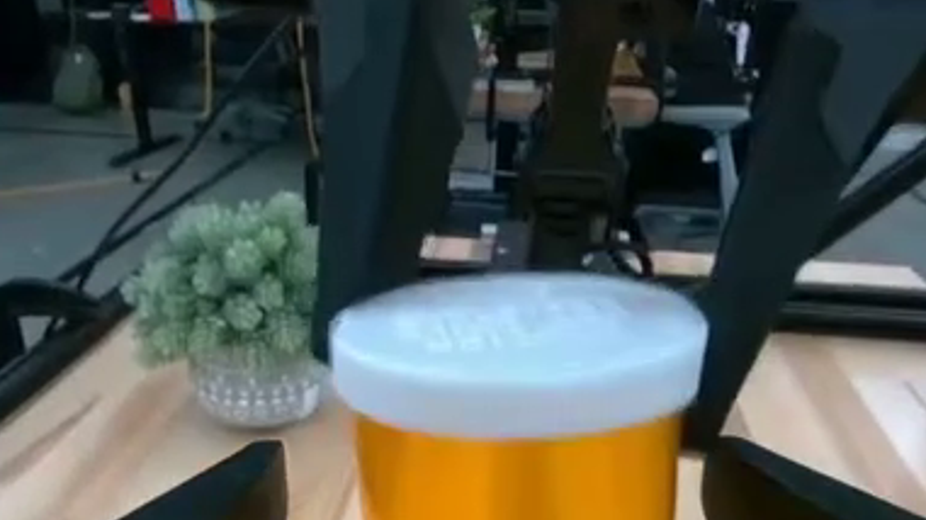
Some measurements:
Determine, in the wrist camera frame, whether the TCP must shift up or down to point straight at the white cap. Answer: Up, in the image.
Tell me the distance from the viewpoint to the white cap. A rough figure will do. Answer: Its depth is about 3 in.
